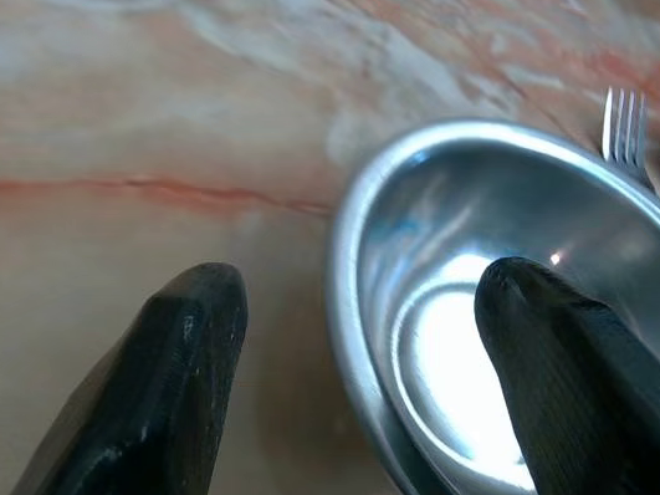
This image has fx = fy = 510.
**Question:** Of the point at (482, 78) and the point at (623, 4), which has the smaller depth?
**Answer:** The point at (482, 78).

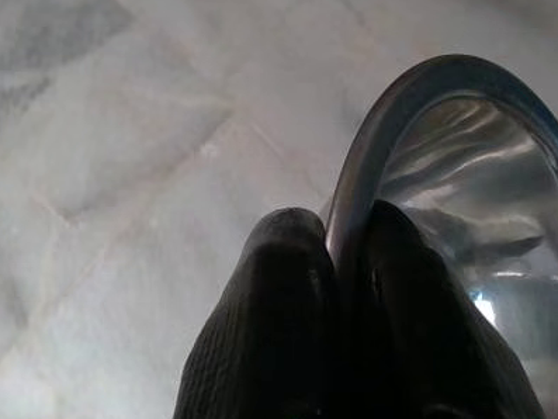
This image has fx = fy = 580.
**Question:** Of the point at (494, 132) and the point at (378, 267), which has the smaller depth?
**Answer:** The point at (378, 267).

